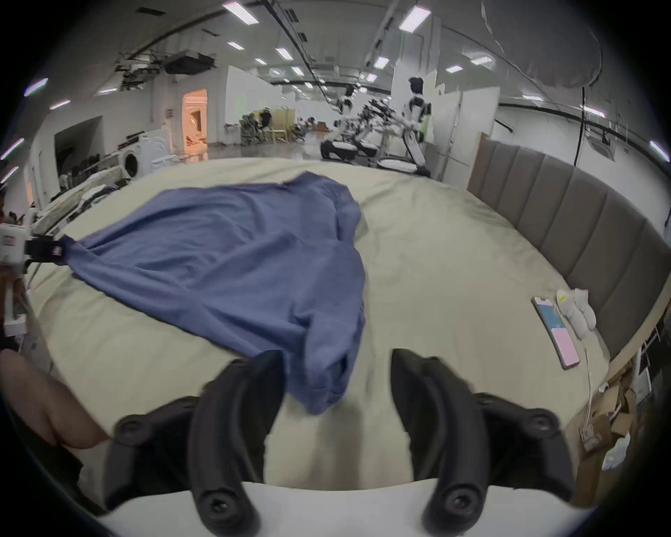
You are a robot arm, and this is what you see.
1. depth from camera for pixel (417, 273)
279 mm
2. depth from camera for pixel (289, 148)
4844 mm
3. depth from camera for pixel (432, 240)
372 mm
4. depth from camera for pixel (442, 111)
2553 mm
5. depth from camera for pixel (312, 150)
4725 mm
